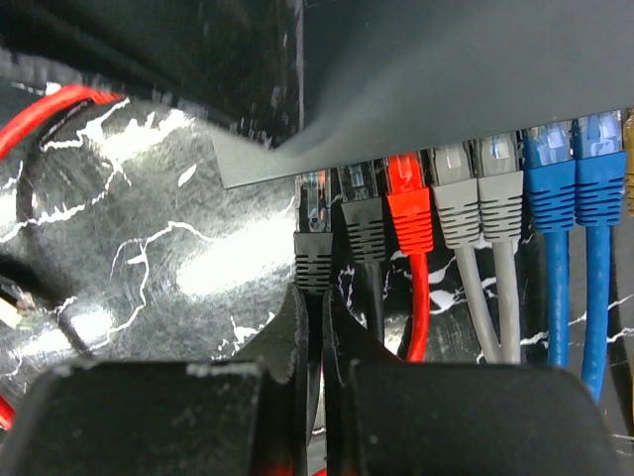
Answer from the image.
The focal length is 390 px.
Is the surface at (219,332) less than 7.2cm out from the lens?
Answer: no
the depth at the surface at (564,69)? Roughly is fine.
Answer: 10cm, roughly.
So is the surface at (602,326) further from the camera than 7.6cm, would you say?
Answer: yes
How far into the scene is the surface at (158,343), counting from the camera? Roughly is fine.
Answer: The surface at (158,343) sits about 17cm away.
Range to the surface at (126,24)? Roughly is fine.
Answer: Looks like 6cm.
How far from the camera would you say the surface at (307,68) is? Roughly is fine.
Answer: It's about 11cm away.
